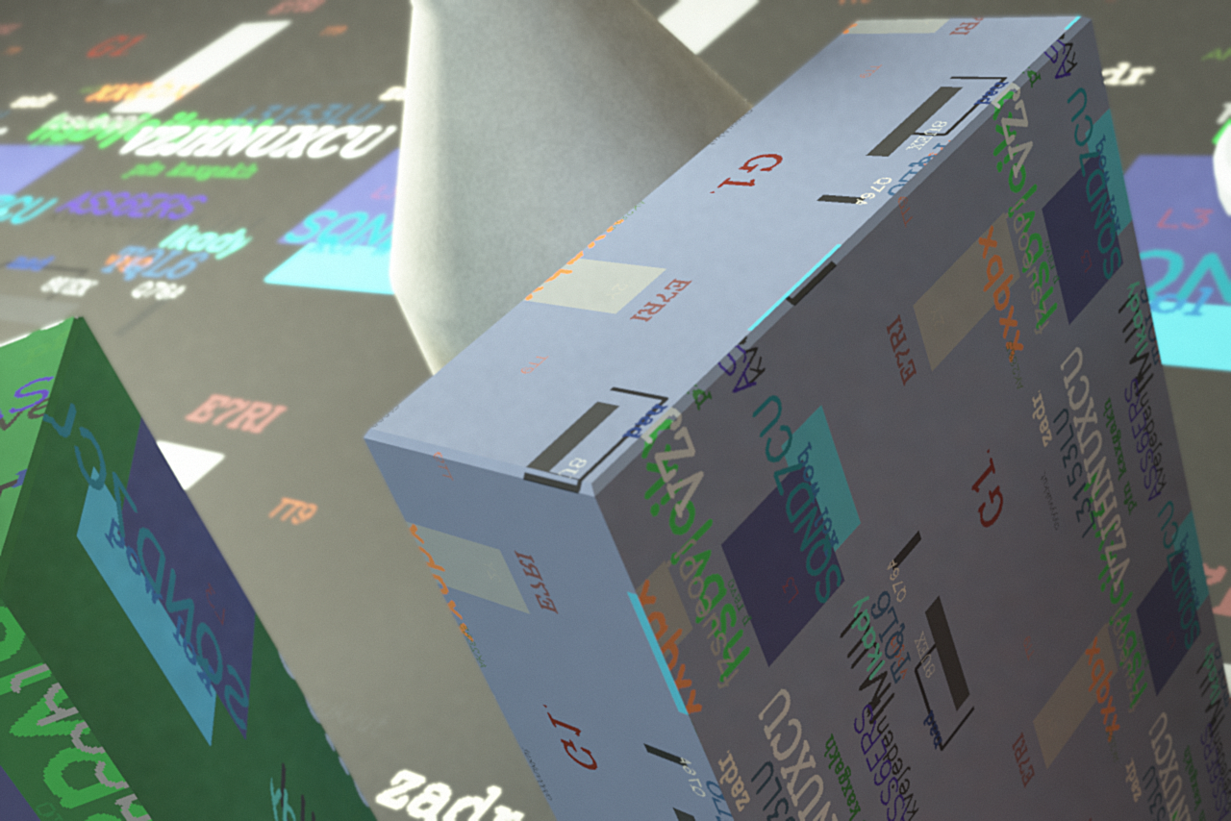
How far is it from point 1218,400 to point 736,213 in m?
0.251

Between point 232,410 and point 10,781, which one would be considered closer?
point 10,781

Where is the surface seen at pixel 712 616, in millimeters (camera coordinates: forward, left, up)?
(174, -10, -21)

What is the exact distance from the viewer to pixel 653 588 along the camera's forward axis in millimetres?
167

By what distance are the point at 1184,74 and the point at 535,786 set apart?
329 mm

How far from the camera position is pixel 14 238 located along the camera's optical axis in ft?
2.687

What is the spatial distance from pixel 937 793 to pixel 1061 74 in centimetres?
8.9

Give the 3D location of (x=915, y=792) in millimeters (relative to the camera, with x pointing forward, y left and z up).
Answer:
(206, -36, -46)

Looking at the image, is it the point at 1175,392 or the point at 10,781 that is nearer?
the point at 10,781

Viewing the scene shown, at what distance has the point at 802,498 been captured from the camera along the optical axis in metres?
0.181

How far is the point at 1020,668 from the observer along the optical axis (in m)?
0.219

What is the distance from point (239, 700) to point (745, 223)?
102mm

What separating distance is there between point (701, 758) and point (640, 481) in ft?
0.109

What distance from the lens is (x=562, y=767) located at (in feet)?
0.664

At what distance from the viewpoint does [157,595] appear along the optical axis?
22.2cm

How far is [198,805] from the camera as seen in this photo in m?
0.210

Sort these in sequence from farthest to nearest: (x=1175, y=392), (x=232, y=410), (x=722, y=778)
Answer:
1. (x=232, y=410)
2. (x=1175, y=392)
3. (x=722, y=778)

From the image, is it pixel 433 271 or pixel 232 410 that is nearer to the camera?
pixel 433 271

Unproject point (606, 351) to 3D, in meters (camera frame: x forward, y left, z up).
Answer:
(0.179, 0.001, 0.006)

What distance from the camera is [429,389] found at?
186mm

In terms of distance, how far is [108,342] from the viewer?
672mm

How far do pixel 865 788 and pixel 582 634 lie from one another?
0.142ft

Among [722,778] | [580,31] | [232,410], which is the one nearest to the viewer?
[722,778]
